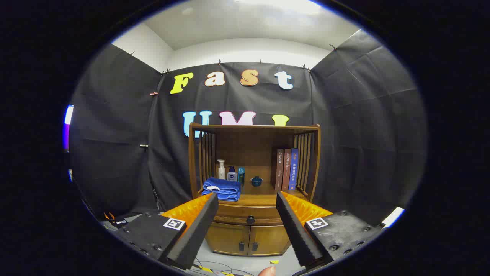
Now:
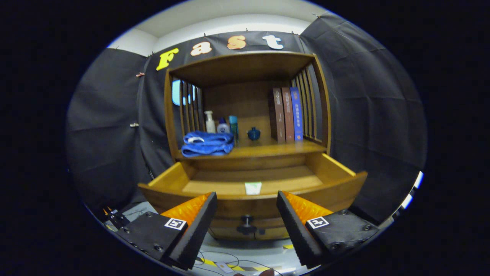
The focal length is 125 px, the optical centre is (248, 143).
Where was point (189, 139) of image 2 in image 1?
[208, 187]
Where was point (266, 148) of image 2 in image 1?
[265, 198]
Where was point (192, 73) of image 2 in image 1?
[211, 127]
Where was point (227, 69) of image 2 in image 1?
[242, 129]
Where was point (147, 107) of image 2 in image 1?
[159, 130]
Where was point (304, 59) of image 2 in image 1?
[308, 130]
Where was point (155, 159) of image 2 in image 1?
[160, 180]
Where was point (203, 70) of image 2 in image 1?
[222, 129]
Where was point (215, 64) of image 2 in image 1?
[233, 128]
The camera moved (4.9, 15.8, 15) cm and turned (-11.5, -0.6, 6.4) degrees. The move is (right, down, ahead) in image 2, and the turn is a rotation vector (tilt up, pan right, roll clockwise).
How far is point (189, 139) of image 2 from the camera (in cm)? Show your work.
Same point in image 1: (208, 187)
Lens distortion: too large to triangulate
Estimated depth: about 40.5 cm
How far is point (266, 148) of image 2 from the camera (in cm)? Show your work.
Same point in image 1: (265, 198)
Lens distortion: too large to triangulate
Estimated depth: about 44.5 cm
